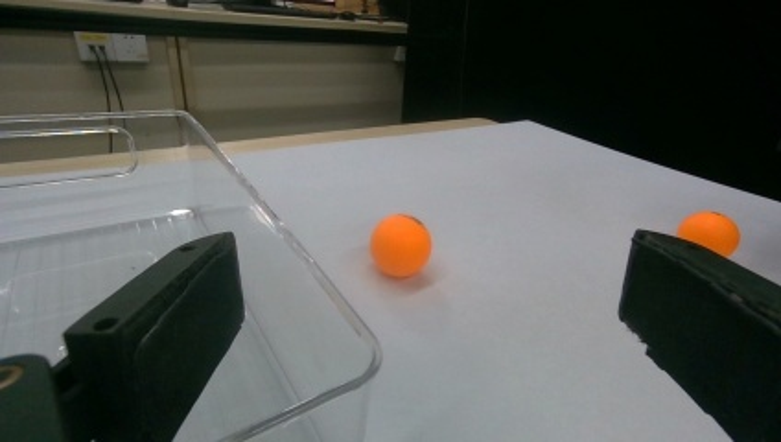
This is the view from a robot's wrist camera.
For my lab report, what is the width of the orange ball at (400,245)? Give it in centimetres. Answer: Close to 3.8 centimetres.
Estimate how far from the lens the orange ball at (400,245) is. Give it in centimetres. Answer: Close to 24.5 centimetres.
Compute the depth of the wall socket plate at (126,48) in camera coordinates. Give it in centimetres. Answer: Maybe 117.8 centimetres.
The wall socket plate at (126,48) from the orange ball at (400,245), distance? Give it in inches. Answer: I'd say 52.5 inches.
